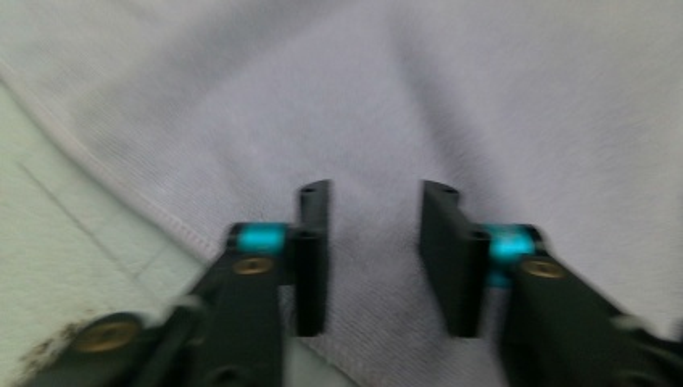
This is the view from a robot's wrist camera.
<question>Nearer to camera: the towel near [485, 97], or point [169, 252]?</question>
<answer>The nearer one is point [169, 252].</answer>
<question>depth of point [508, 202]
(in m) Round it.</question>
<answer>The depth is 0.12 metres.</answer>
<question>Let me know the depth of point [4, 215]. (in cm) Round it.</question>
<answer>Somewhere near 12 centimetres.</answer>
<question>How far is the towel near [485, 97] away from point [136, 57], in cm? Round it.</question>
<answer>15 centimetres</answer>
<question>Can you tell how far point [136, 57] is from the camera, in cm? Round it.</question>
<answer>15 centimetres.</answer>
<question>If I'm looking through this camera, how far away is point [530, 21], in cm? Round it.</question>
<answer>That's 16 centimetres.</answer>
